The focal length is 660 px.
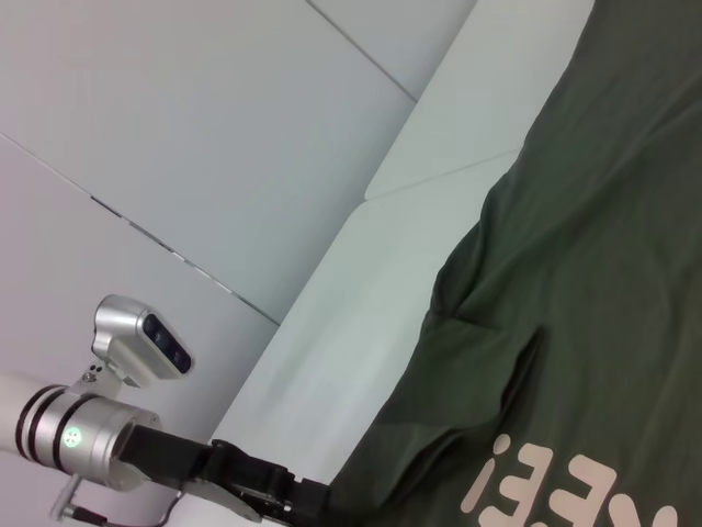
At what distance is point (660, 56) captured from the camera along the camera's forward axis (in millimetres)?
508

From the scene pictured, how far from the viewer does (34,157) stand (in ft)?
2.760

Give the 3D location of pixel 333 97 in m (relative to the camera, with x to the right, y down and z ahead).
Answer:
(-0.035, -0.256, 1.006)

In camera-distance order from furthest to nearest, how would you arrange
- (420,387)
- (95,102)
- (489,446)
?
1. (95,102)
2. (420,387)
3. (489,446)

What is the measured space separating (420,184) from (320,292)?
0.629 ft

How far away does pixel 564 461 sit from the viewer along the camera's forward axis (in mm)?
350

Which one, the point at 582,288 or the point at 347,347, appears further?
the point at 347,347

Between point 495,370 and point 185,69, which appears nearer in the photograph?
point 495,370

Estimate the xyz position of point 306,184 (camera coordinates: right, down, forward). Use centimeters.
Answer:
(-7.6, -12.3, 99.7)

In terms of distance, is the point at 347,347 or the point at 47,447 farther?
the point at 347,347

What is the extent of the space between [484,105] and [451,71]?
0.720 feet

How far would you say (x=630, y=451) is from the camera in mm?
321

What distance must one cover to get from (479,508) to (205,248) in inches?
25.51

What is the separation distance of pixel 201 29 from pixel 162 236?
11.37 inches

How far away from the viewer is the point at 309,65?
0.987 m

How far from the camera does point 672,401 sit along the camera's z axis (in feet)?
1.046

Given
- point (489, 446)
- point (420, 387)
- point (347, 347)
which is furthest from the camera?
point (347, 347)

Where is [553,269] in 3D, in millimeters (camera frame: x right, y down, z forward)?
(133, 2, 452)

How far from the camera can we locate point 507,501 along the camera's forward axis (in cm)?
36.6

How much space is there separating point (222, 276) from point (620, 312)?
0.664m

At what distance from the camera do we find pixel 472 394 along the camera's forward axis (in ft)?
1.438

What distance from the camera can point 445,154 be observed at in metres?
0.792

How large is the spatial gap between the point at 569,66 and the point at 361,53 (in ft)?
1.546
